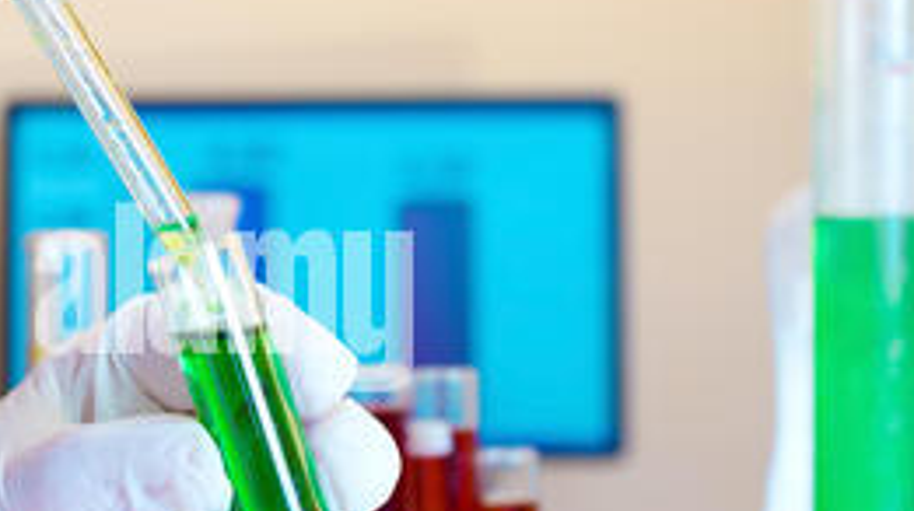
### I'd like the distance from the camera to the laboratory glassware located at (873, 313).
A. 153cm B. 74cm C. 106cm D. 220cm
B. 74cm

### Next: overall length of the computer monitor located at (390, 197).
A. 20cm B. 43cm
B. 43cm

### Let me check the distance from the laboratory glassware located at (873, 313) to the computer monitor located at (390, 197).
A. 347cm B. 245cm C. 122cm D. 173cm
C. 122cm

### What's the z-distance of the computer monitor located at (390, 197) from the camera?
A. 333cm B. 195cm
B. 195cm

